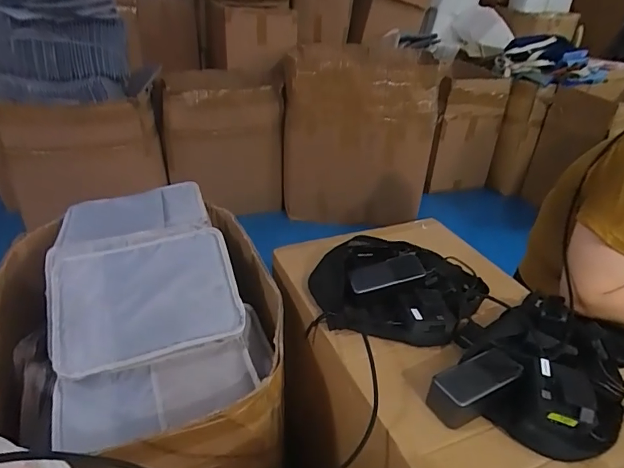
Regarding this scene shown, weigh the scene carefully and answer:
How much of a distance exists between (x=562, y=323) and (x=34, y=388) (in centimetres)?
87.3

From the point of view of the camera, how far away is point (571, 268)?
2.559ft

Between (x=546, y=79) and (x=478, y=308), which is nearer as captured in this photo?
(x=478, y=308)

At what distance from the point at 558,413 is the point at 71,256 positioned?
2.596 feet

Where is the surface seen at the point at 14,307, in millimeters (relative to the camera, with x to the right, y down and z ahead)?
(-605, 150, 891)

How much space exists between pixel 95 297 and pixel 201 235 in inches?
8.23

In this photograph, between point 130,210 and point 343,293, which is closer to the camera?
point 343,293

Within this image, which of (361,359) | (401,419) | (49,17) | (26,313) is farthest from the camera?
(49,17)

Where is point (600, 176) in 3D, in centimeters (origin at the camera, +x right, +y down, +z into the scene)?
(51.0, -10.3, 77.5)

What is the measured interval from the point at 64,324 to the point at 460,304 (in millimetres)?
668

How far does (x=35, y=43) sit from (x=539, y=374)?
1.968 meters

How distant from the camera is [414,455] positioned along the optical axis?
52.6cm

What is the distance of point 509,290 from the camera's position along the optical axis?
80.5cm

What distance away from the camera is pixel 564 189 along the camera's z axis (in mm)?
901

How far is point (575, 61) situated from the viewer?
2254 millimetres

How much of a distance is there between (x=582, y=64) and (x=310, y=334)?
234.1 cm

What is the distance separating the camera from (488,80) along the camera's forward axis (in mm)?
2371

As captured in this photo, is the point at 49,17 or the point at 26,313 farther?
the point at 49,17

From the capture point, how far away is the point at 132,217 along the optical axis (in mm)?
1035

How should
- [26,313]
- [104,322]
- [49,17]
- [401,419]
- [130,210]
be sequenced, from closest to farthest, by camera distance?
1. [401,419]
2. [104,322]
3. [26,313]
4. [130,210]
5. [49,17]

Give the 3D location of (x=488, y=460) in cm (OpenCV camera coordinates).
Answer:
(21.2, 27.1, 52.4)

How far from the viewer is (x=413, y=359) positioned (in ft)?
2.175

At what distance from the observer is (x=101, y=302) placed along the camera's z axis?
0.751m
